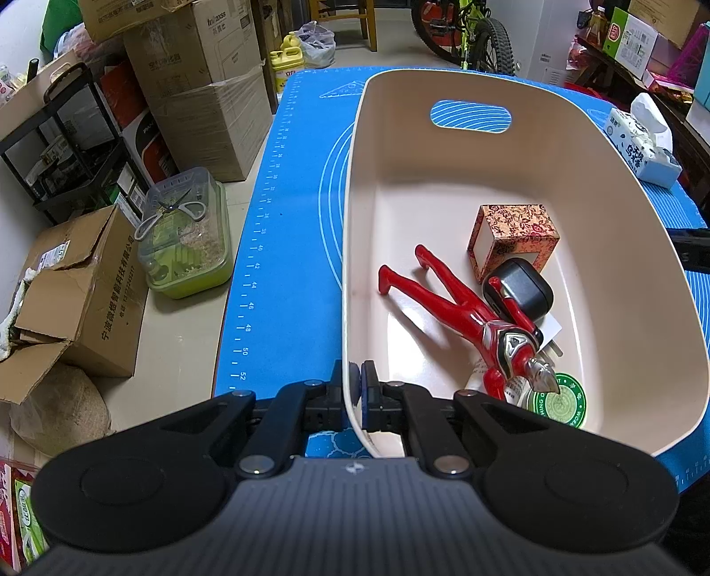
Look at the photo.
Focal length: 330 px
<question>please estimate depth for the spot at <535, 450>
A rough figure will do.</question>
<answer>~6 cm</answer>
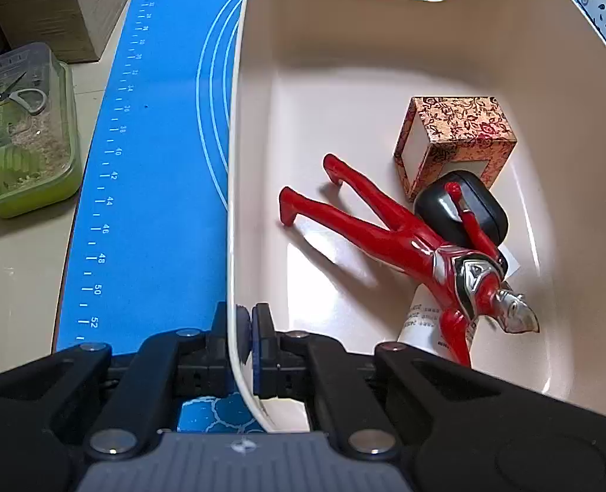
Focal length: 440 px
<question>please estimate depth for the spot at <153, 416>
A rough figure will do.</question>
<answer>~7 cm</answer>
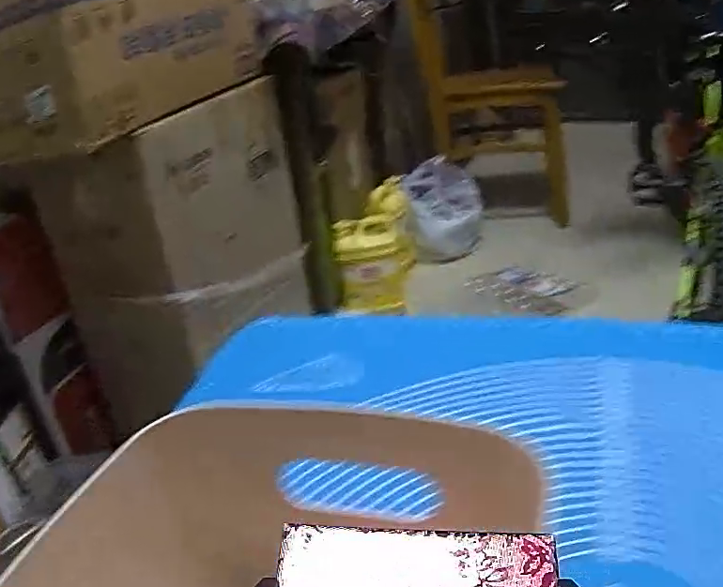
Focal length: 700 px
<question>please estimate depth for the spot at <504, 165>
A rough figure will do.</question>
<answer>~252 cm</answer>
